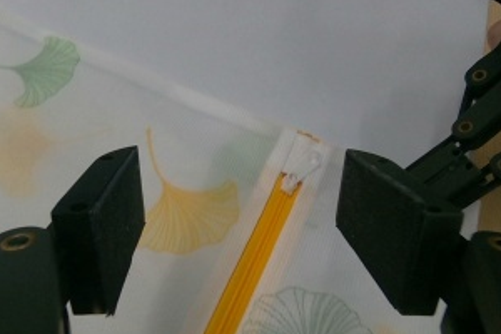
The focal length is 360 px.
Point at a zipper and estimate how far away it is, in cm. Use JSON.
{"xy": [304, 159], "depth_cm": 18.3}
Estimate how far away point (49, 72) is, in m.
0.197
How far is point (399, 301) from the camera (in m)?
0.082
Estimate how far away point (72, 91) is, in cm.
19.1
